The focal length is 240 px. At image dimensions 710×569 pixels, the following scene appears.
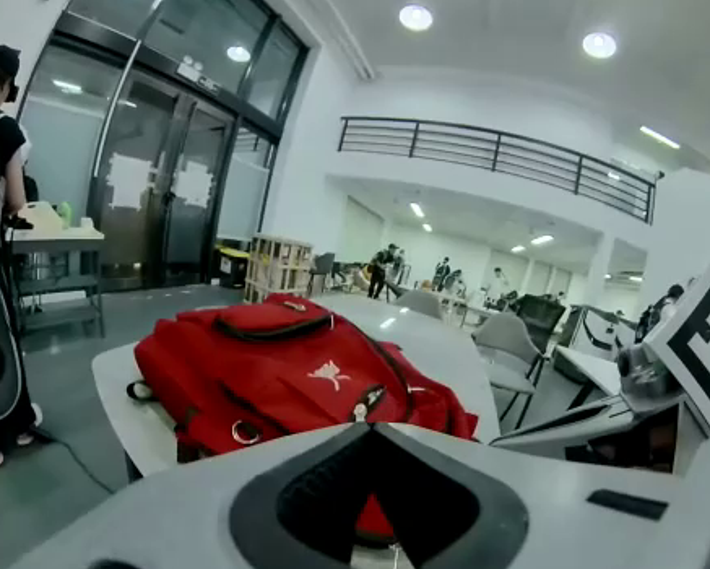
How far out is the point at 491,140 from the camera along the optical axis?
11.662 feet

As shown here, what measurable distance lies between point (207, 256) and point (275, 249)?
1276 millimetres

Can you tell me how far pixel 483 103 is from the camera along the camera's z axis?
3.513m

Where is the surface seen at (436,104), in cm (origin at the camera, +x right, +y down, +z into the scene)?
(143.0, -329.5, 384.7)

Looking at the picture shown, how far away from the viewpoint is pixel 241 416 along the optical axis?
0.783 feet

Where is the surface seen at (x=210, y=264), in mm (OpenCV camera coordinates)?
(-2045, -311, 3236)

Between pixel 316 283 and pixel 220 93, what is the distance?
318.4cm

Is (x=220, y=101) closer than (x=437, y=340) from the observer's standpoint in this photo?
No

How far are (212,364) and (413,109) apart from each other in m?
5.193

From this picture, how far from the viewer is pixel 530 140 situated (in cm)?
328.5

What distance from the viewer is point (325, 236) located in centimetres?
516.8

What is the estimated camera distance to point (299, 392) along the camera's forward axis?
0.254 meters

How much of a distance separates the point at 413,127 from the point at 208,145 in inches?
133.43

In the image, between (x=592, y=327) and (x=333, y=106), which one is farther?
(x=333, y=106)

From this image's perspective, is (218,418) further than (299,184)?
No

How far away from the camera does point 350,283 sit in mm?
5966

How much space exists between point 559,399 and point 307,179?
15.684 feet

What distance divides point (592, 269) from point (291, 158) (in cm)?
525.2

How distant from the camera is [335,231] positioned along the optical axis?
5.502m

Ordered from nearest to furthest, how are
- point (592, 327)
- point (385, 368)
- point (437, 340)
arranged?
1. point (385, 368)
2. point (437, 340)
3. point (592, 327)

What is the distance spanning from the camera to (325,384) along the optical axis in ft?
0.911

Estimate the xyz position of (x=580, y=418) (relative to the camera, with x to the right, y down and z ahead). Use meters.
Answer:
(0.169, 0.098, 0.127)

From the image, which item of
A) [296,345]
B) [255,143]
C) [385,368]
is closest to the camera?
[296,345]
